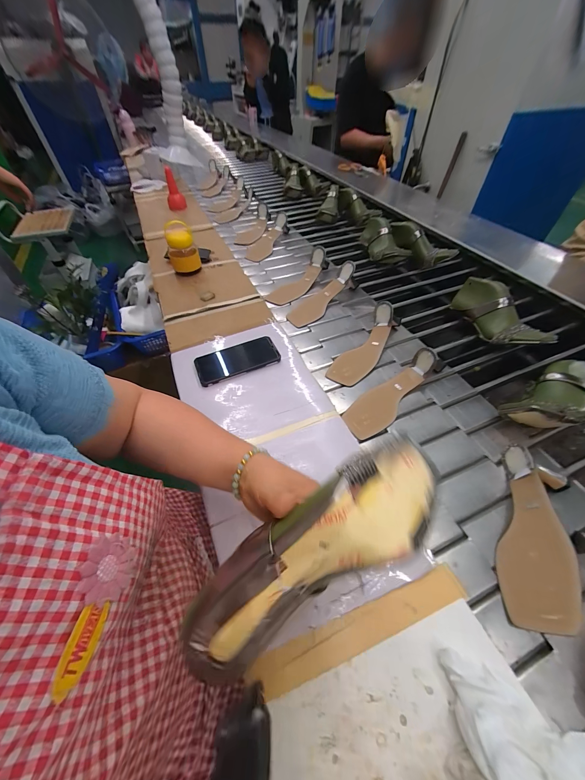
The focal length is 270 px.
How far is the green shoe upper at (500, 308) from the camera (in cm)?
65.4
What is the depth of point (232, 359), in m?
0.547
